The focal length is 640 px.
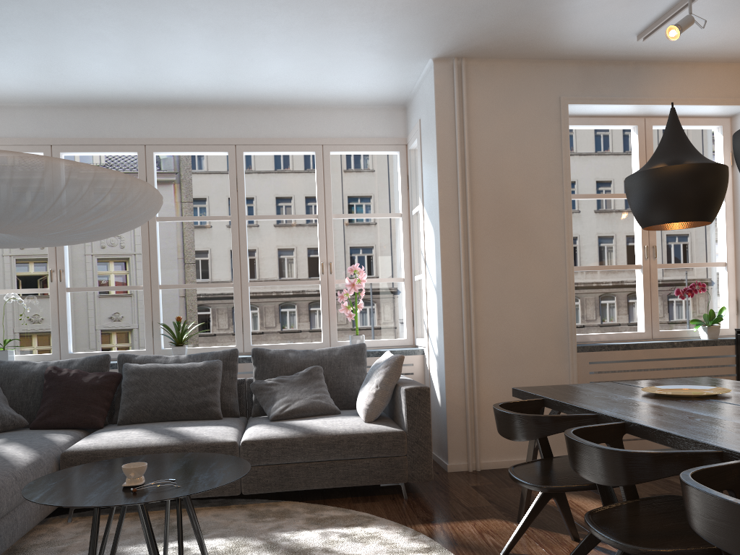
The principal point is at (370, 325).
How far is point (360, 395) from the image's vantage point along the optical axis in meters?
4.03

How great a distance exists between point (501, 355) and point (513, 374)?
15 cm

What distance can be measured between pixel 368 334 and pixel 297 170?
1647 cm

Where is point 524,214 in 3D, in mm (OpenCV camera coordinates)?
(1060, -760, 4392)

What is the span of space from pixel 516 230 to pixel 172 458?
274 cm

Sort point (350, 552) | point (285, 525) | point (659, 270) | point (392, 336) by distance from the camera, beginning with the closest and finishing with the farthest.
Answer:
point (350, 552) → point (285, 525) → point (659, 270) → point (392, 336)

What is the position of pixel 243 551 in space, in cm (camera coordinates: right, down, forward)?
(-58, 104, 294)

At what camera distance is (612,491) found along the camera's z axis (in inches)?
93.9

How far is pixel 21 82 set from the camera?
14.6ft

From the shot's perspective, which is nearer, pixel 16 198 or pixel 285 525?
pixel 16 198

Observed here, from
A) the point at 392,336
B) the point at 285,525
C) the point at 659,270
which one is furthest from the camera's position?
the point at 392,336

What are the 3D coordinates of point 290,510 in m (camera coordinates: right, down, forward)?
(-0.44, 1.03, 3.56)

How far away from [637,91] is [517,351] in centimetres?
203

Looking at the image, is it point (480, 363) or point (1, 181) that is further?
point (480, 363)

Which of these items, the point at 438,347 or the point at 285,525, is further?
the point at 438,347

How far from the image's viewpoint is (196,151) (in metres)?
5.01

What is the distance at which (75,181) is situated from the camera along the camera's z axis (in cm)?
224

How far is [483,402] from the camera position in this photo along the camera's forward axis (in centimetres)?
436

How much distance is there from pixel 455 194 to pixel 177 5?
6.64 feet

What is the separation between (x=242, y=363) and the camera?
15.6ft

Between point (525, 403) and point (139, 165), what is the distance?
362 centimetres

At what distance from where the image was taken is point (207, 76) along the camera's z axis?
4.45 m

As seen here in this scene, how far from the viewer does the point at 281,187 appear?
59116mm
